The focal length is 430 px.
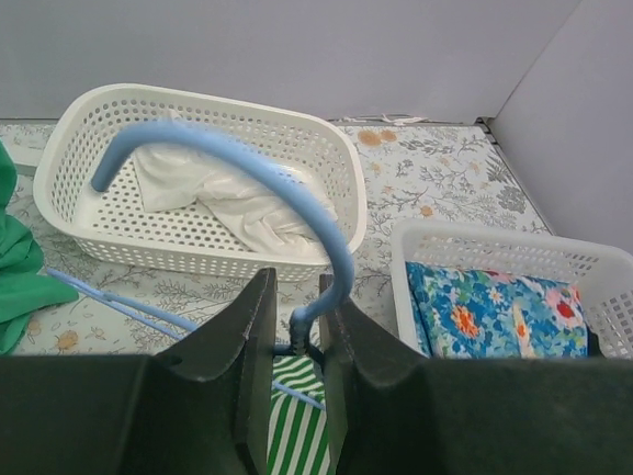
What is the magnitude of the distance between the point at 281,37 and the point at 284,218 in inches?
10.81

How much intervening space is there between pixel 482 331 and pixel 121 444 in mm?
503

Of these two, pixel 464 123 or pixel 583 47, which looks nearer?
pixel 583 47

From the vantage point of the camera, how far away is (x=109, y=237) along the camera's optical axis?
405 mm

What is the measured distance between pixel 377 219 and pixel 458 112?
0.353m

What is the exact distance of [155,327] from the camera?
452mm

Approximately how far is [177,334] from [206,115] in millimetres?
289

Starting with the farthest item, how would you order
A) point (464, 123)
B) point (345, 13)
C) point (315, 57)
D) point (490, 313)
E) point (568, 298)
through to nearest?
point (464, 123)
point (315, 57)
point (345, 13)
point (568, 298)
point (490, 313)

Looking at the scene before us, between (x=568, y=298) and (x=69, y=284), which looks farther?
(x=568, y=298)

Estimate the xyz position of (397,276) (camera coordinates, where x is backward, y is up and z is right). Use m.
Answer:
(-0.446, -0.040, 0.083)

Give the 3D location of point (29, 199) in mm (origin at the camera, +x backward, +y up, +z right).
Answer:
(-499, 46, -345)

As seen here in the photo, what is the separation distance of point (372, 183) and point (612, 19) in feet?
1.411

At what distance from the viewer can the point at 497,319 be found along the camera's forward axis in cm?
49.6

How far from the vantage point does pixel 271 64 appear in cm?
63.7

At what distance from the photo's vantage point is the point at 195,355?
0.077m

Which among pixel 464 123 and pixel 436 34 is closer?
pixel 436 34

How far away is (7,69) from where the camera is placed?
53.1 cm

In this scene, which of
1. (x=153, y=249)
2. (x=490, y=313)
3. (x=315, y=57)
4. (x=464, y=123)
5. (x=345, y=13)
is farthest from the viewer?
(x=464, y=123)

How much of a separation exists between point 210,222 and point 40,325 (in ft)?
0.710

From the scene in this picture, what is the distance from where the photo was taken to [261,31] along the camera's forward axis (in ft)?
1.933

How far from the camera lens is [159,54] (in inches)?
22.63

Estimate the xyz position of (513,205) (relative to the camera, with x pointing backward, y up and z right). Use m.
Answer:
(-0.727, 0.053, 0.330)

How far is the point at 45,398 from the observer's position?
3.2 cm
